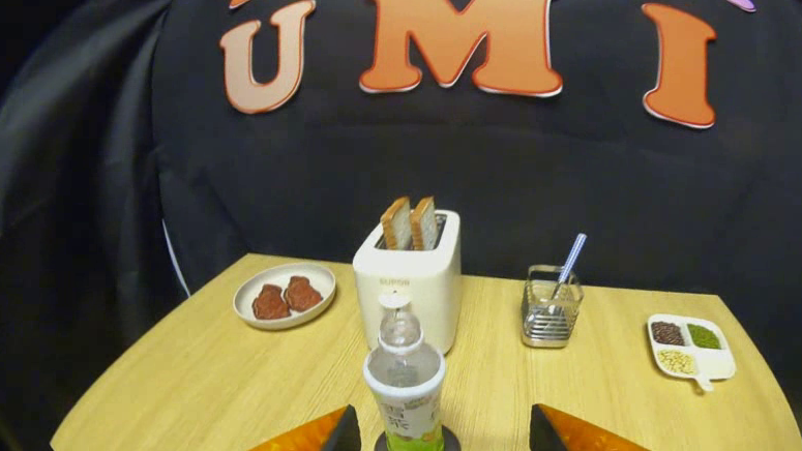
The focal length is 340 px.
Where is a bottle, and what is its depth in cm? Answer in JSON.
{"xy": [407, 364], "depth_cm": 19.6}
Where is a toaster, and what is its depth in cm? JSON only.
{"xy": [416, 271], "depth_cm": 36.0}
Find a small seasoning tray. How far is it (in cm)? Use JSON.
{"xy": [691, 352], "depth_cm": 39.5}
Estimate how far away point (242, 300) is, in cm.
52.9
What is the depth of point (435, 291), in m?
0.374
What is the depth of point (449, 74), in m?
0.478
